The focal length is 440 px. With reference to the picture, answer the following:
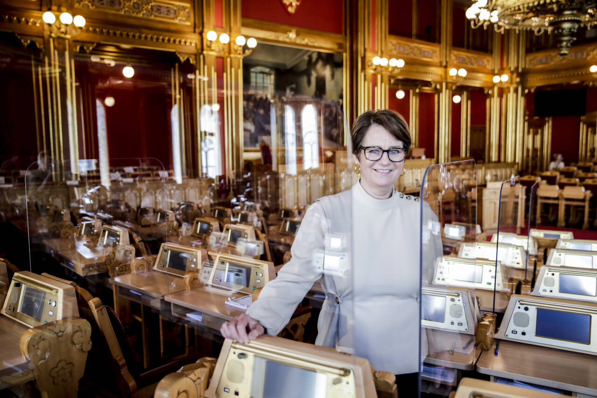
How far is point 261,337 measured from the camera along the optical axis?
3.99ft

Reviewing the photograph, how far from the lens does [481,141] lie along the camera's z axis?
1433cm

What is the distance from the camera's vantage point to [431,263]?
50.7 inches

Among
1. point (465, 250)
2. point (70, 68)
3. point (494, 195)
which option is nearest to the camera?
point (465, 250)

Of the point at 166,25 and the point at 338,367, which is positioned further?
the point at 166,25

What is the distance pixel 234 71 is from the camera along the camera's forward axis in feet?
29.3

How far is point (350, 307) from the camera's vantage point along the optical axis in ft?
4.07

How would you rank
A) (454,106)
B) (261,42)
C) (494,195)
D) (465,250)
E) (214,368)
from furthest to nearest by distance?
(454,106)
(261,42)
(494,195)
(465,250)
(214,368)

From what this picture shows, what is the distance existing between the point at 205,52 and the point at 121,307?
6.30 meters

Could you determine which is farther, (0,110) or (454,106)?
(454,106)

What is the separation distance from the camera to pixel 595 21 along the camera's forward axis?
6844 mm

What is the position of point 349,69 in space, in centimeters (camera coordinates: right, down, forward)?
(127, -321, 1091)

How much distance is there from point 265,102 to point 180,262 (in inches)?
328

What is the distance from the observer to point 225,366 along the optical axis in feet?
4.00

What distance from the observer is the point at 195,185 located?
8.15 metres

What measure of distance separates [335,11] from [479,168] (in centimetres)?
555

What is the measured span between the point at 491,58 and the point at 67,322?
1425cm

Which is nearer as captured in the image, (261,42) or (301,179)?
(301,179)

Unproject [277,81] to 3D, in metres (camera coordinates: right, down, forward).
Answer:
(-0.55, -3.10, 11.68)

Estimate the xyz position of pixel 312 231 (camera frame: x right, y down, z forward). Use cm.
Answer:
(4, 10, 137)

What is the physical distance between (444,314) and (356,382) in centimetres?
82

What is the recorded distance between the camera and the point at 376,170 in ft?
4.71

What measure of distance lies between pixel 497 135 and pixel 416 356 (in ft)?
45.3
